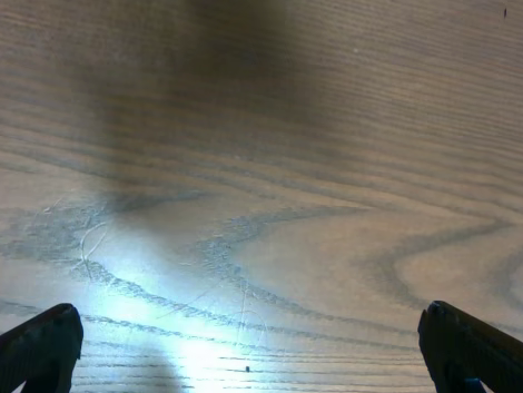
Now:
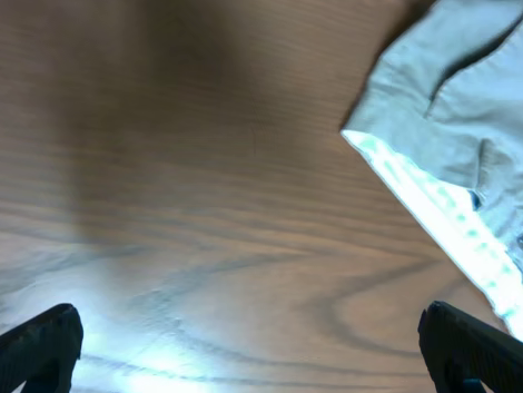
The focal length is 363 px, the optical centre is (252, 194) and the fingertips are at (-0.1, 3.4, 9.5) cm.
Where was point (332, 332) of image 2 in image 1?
[392, 291]
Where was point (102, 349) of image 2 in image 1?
[164, 289]
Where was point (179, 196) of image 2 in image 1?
[239, 143]
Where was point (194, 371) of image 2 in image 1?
[252, 318]
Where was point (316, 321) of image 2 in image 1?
[376, 278]
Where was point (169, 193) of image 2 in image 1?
[230, 139]
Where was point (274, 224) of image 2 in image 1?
[335, 176]
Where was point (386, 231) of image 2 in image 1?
[455, 189]
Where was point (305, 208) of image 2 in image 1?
[369, 161]
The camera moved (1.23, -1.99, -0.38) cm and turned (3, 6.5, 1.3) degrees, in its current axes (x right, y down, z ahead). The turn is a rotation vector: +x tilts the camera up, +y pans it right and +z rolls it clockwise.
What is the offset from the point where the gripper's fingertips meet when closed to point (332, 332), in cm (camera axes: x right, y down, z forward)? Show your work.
Same point in image 1: (392, 291)
Lens distortion: small
Corrected for the turn = (392, 291) rotated by (-3, -6.5, -1.3) degrees = (350, 305)
Shift in y = 305 - 332 = -27 px
Pixels from centre = 305 - 194 = 111 px
Depth = (focal length * move down - pixels from centre * move ahead) / shift = (363 * (-1.99) - 111 * (-0.38)) / (-27) = (-722.37 - (-42.18)) / (-27) = -680.19 / (-27) = 25.2 cm
Right of the camera = (x - centre x) * depth / focal length = (332 - 252) * 25.2 / 363 = 5.6 cm
Down from the camera = (y - centre y) * depth / focal length = (332 - 194) * 25.2 / 363 = 9.6 cm
Offset = (right, down, depth) - fingertips = (5.6, 9.6, 25.2) - (-0.1, 3.4, 9.5) = (5.7, 6.2, 15.7) cm
Between the fingers? no
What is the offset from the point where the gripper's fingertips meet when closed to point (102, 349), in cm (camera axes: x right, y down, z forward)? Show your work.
Same point in image 1: (164, 289)
Lens distortion: small
Corrected for the turn = (164, 289) rotated by (-3, -6.5, -1.3) degrees = (120, 316)
Shift in y = 316 - 349 = -33 px
Pixels from centre = 316 - 194 = 122 px
Depth = (focal length * move down - pixels from centre * move ahead) / shift = (363 * (-1.99) - 122 * (-0.38)) / (-33) = (-722.37 - (-46.36)) / (-33) = -676.01 / (-33) = 20.5 cm
Right of the camera = (x - centre x) * depth / focal length = (102 - 252) * 20.5 / 363 = -8.5 cm
Down from the camera = (y - centre y) * depth / focal length = (349 - 194) * 20.5 / 363 = 8.8 cm
Offset = (right, down, depth) - fingertips = (-8.5, 8.8, 20.5) - (-0.1, 3.4, 9.5) = (-8.4, 5.4, 11.0) cm
Between the fingers? no
